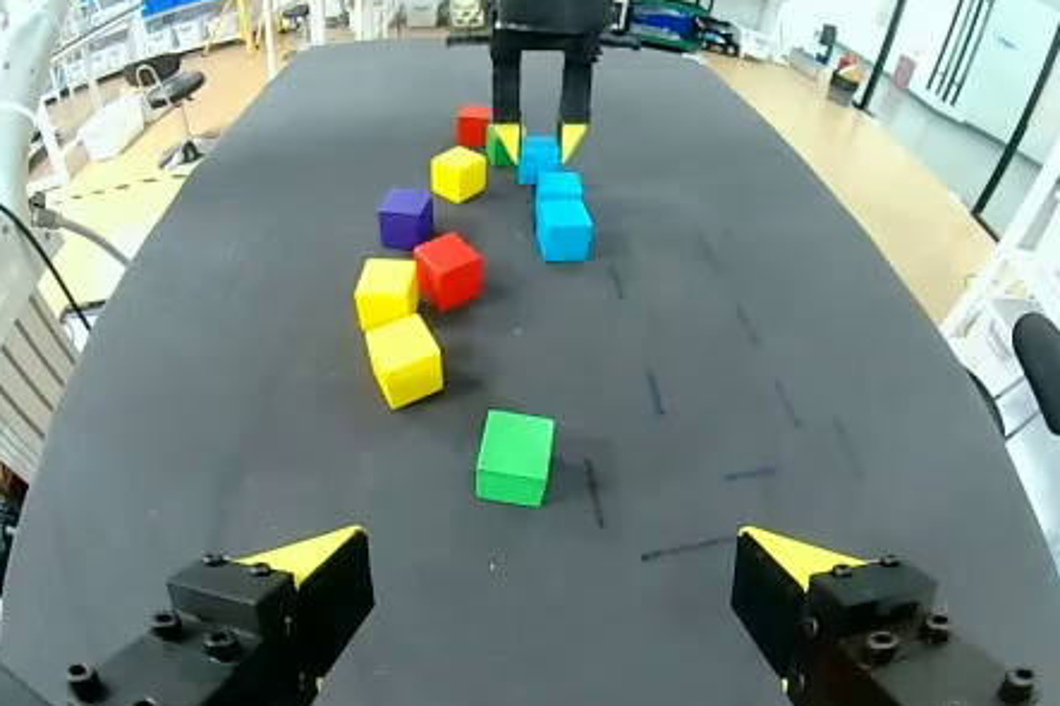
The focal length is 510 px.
What camera-frame translation would place the blue cube at (563, 218) exactly where the green cube at (515, 441) is (left/right, up/down, forward/back)?
Answer:
0.018 metres to the left, 0.127 metres down, 0.112 metres back
To get the yellow cube at (403, 350) onto the blue cube at (563, 218), is the required image direction down or up?
Answer:
Up
I'm curious, is the green cube at (515, 441) narrower than 0.01 metres?
Answer:
Nope
